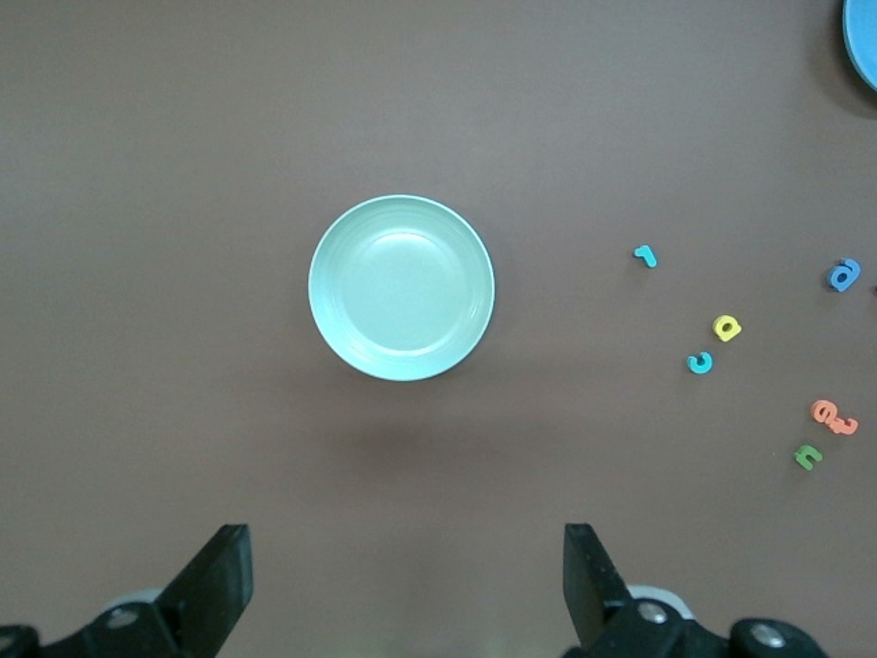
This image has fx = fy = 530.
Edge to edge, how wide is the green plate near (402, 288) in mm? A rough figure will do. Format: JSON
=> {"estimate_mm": 197}
